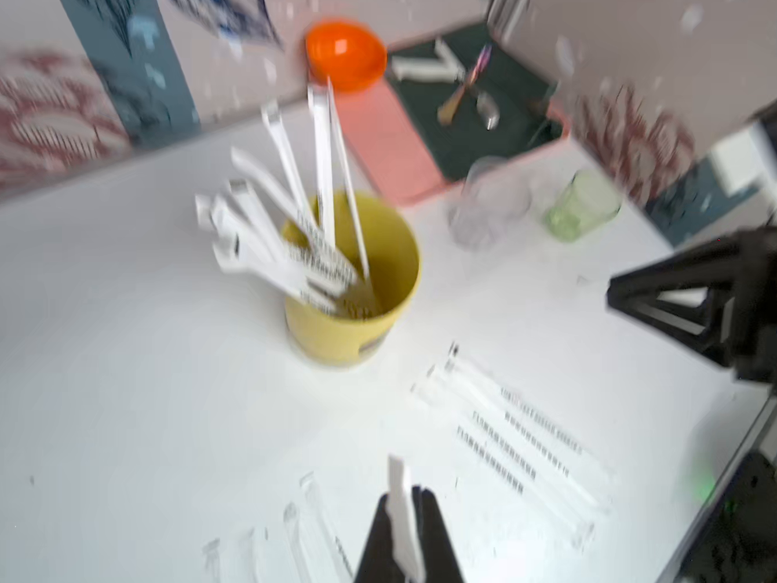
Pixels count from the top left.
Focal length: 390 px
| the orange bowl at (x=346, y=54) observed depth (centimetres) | 58 |
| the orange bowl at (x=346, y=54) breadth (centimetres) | 11 |
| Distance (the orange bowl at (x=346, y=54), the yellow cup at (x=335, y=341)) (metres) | 0.45 |
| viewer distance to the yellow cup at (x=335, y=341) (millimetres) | 327 |
